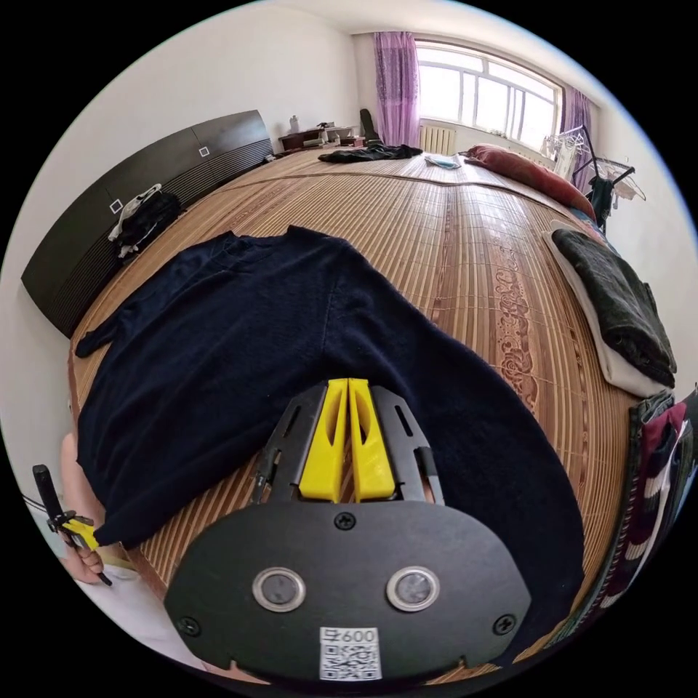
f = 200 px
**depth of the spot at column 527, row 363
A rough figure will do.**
7 inches

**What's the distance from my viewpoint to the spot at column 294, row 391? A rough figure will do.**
8 inches

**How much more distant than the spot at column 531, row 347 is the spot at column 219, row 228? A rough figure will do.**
12 inches

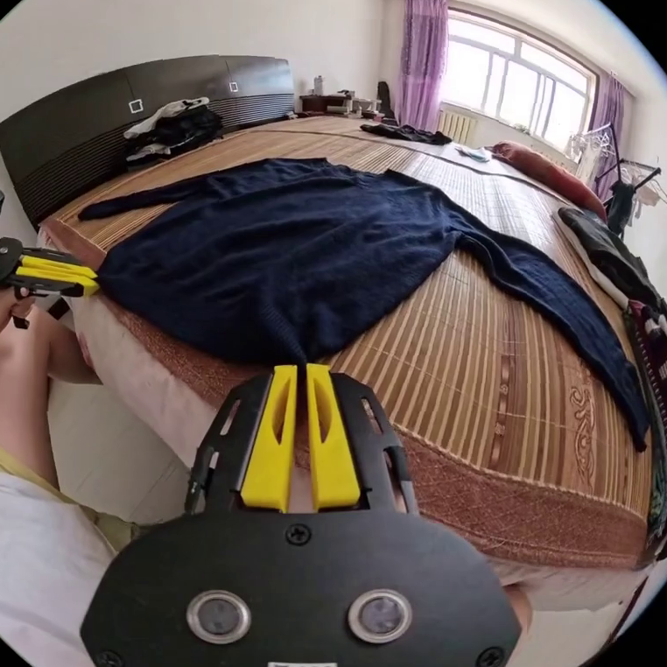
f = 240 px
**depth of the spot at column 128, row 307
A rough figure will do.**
10 inches

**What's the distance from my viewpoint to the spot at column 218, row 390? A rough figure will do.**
8 inches

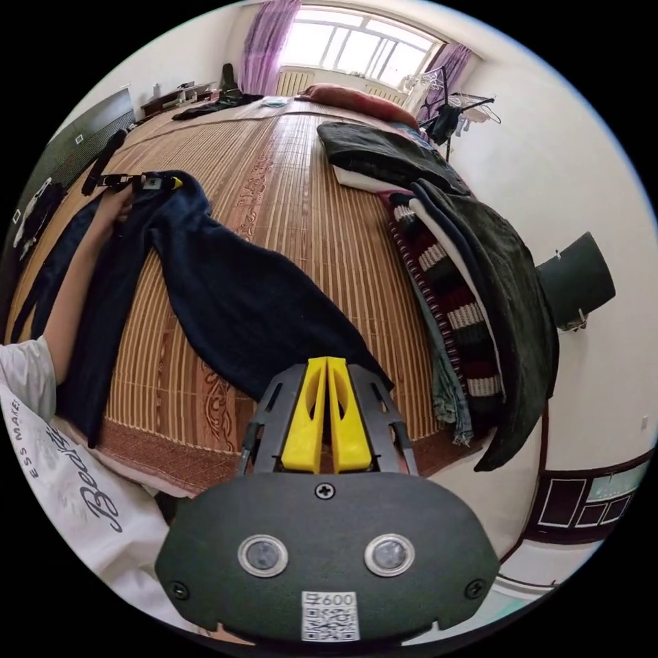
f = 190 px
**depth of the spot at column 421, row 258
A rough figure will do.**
10 inches

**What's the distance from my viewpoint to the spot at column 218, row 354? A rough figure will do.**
8 inches

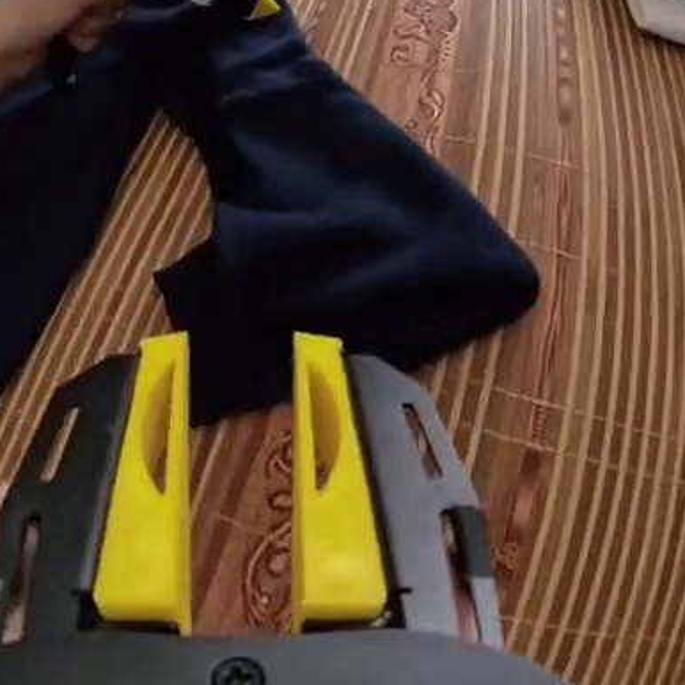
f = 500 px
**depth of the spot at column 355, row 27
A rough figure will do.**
14 inches

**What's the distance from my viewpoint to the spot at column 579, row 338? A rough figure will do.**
10 inches

